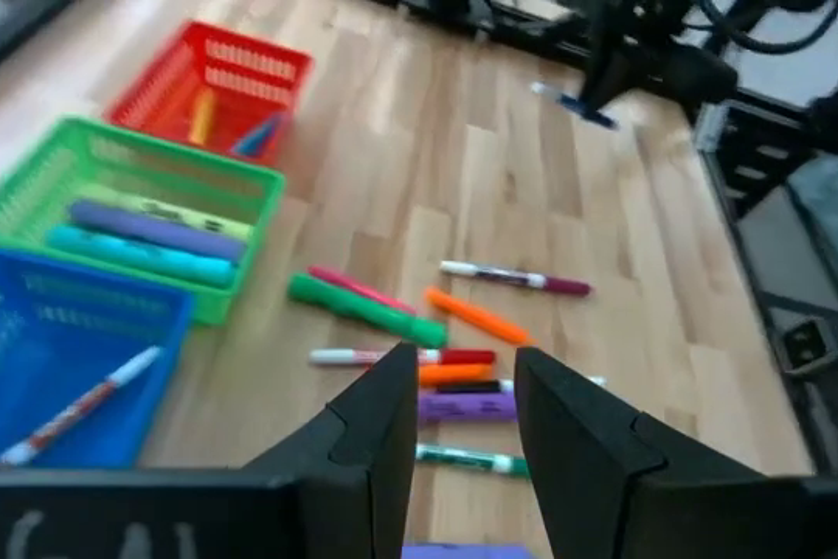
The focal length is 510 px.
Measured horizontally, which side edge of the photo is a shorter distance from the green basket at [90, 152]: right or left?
left

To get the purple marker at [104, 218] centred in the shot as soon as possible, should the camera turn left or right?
left

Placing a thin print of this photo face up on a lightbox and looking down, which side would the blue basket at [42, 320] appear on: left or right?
left

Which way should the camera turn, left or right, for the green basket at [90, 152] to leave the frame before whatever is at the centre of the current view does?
right

